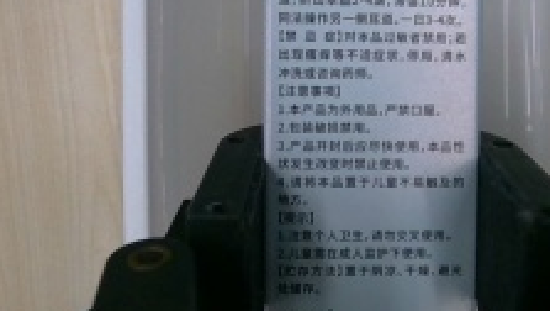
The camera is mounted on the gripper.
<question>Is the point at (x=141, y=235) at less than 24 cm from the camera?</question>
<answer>yes</answer>
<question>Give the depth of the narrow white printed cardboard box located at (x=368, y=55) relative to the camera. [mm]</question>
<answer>90 mm.</answer>
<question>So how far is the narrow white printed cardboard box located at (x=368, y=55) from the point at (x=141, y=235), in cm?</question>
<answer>I get 9.0 cm.</answer>
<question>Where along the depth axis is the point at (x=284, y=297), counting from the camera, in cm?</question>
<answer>Its depth is about 9.1 cm.</answer>
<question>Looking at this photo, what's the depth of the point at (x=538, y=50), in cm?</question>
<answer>About 26.8 cm from the camera.</answer>
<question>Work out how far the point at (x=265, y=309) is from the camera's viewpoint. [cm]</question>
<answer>Estimated at 9.0 cm.</answer>
